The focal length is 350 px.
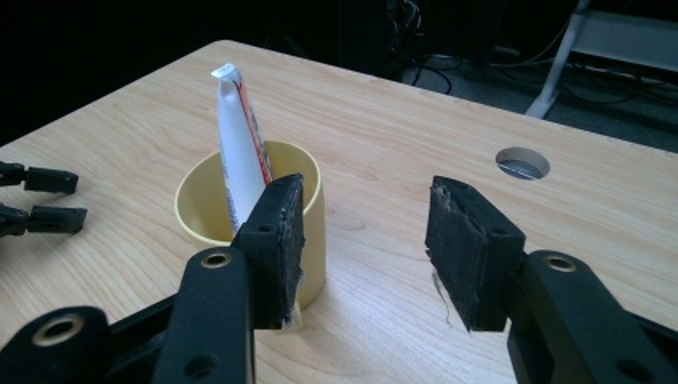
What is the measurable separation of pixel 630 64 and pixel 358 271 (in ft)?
6.249

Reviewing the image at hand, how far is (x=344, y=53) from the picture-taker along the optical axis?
1340mm

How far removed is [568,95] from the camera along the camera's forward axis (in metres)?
1.553

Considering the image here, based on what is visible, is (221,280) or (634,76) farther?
(634,76)

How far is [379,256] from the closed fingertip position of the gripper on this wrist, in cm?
17.5

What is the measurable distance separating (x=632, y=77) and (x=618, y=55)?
18.17 inches

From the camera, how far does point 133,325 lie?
6.3cm

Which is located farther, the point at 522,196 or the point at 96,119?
the point at 96,119

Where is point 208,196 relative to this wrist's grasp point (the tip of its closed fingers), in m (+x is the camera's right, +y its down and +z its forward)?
(-0.095, -0.004, 0.119)

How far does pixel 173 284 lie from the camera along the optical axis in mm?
277

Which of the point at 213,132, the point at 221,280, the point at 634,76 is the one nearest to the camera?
the point at 221,280

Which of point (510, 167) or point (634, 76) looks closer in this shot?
point (510, 167)

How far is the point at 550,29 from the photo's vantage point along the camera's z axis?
61.44 inches

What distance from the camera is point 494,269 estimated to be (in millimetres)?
74

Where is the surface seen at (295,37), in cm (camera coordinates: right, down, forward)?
(-17.0, -60.3, 135.6)

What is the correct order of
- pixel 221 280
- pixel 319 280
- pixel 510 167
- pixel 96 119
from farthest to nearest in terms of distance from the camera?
pixel 96 119 → pixel 510 167 → pixel 319 280 → pixel 221 280

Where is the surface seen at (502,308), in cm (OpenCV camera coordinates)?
(3.7, 2.6, 7.7)

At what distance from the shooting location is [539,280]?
6.4cm

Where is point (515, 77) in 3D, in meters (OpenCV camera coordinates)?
(0.857, -0.551, 1.670)

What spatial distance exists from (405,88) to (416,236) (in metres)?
0.242

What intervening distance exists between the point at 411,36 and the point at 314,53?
57.8 centimetres

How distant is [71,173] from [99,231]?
8.0 cm

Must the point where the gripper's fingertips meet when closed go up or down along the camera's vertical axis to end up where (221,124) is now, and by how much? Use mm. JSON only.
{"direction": "up", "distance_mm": 42}

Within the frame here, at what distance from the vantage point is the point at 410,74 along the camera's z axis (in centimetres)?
175.8

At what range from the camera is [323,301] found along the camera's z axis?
25.6 centimetres

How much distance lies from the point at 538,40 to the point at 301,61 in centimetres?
158.4

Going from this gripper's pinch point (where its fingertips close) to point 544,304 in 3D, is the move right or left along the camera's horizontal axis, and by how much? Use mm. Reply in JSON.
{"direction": "right", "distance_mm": 27}
